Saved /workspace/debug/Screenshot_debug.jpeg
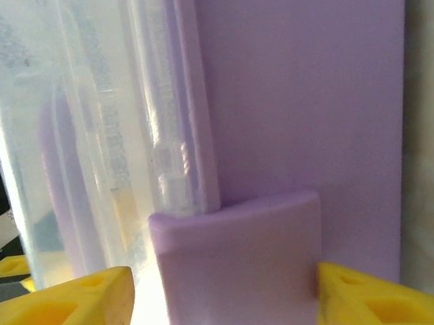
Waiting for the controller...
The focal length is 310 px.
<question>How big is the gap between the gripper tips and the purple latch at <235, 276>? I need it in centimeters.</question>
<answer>1.1 cm</answer>
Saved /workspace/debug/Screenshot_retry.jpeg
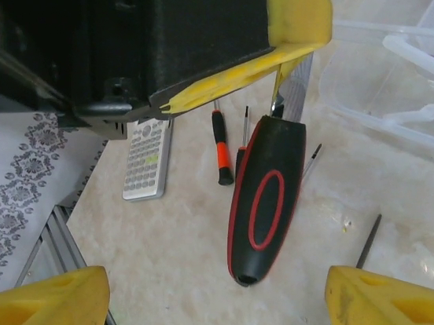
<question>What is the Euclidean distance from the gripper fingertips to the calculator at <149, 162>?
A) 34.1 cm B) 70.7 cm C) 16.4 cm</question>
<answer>A)</answer>
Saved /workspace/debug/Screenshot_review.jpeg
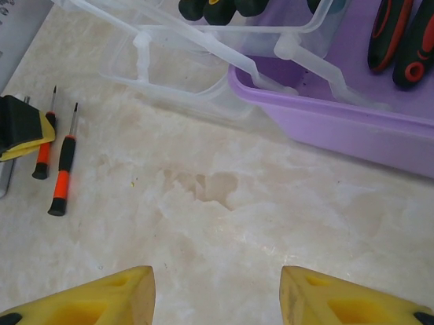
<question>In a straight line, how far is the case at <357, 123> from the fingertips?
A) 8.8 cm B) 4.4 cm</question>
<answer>A)</answer>
